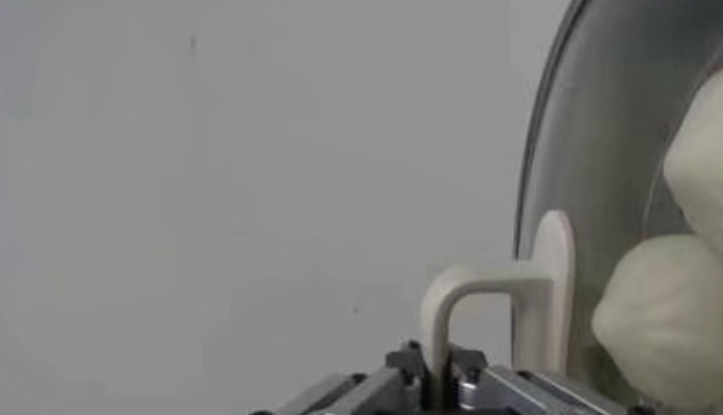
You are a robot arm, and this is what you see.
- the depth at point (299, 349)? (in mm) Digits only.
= 504
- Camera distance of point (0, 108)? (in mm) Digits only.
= 491
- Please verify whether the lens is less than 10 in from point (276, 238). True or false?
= false
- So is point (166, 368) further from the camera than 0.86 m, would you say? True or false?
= false
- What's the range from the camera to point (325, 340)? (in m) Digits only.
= 0.503
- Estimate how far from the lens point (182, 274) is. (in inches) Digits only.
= 19.7
